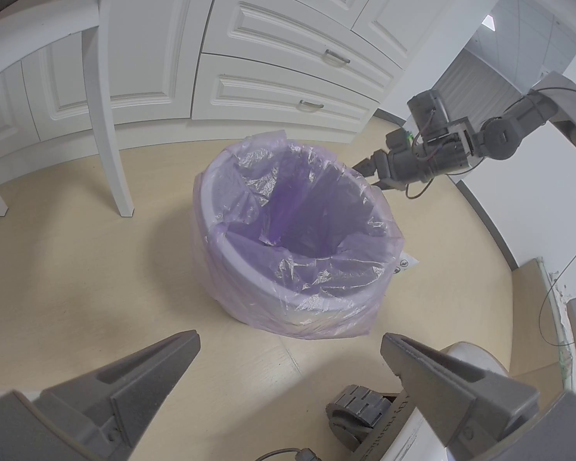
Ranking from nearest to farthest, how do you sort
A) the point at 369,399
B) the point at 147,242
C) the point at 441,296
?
the point at 369,399, the point at 147,242, the point at 441,296

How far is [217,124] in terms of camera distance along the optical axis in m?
0.55

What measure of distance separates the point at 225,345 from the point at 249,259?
0.779ft

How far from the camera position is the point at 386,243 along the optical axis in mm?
213

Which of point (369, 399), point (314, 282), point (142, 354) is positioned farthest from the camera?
point (369, 399)

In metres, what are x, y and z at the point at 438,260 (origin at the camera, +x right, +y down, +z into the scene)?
(0.636, 0.123, 0.719)

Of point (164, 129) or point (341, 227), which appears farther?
point (164, 129)

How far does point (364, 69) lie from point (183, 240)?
2.593ft

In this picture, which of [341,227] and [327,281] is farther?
[341,227]

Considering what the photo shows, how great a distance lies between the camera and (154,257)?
0.34m

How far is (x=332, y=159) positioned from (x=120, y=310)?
0.42 meters

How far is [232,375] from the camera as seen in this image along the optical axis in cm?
27.9

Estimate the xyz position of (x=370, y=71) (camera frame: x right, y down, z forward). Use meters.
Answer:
(0.300, -0.586, 0.593)

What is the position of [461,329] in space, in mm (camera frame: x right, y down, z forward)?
(656, 368, 553)

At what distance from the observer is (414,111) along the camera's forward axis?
247mm

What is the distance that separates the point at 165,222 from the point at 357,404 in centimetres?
48.2

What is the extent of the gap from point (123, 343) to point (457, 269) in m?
1.18

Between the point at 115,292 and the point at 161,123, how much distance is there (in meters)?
0.43

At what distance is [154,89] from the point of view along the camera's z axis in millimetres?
356

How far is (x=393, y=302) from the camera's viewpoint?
493 mm

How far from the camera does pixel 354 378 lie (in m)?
0.34

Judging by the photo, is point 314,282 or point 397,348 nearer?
point 397,348

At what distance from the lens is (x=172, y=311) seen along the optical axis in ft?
0.98
